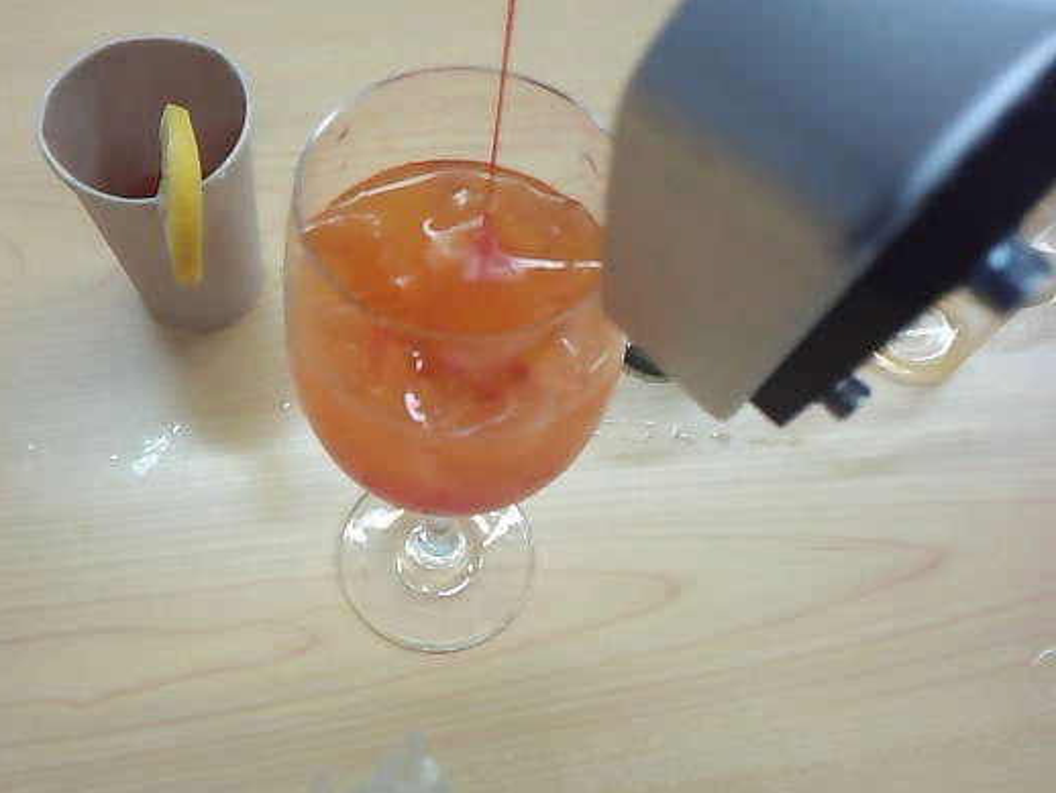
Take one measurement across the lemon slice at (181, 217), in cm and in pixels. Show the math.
Physical span ≈ 5.2 cm
Edge pixels: (181, 107), (181, 282)
Span in the image = 282 − 107 = 175 px
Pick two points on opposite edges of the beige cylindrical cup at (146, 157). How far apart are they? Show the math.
Physical span ≈ 10.3 cm
Edge pixels: (139, 37), (156, 316)
Span in the image = √((156 − 139)² + (316 − 37)²) = 280 px
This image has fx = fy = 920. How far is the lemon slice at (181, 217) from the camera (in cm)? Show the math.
Distance from the camera = focal length × physical span / span in the image = 920 × 5.2 / 175 = 27.3 cm
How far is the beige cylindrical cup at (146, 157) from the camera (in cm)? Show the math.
Distance from the camera = focal length × physical span / span in the image = 920 × 10.3 / 280 = 33.8 cm
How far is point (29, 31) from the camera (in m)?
0.458
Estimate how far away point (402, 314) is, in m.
0.187
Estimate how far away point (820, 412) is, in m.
0.376
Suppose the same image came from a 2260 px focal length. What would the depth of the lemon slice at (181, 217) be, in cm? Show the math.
Distance from the camera = focal length × physical span / span in the image = 2260 × 5.2 / 175 = 67.2 cm
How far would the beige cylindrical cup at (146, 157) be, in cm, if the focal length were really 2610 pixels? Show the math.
Distance from the camera = focal length × physical span / span in the image = 2610 × 10.3 / 280 = 96.0 cm
